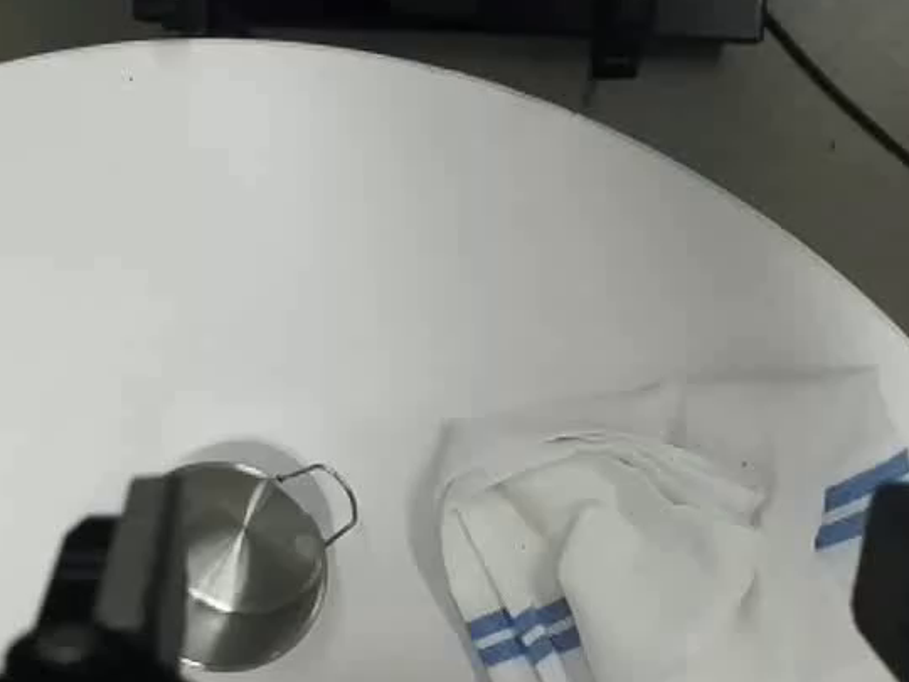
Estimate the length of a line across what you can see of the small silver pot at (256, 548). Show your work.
Physical size ~ 8.9 cm
Edges: (266, 473), (271, 660)
Size in the image = sqrt((271 - 266)**2 + (660 - 473)**2) = 187 px
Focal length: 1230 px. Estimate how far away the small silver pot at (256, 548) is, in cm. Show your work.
Distance = focal length * physical size / size in the image = 1230 * 8.9 / 187 = 58.5 cm
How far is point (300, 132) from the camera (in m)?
0.581
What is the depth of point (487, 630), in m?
0.572
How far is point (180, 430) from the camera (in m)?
0.613
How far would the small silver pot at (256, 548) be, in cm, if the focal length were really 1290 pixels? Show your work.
Distance = focal length * physical size / size in the image = 1290 * 8.9 / 187 = 61.4 cm
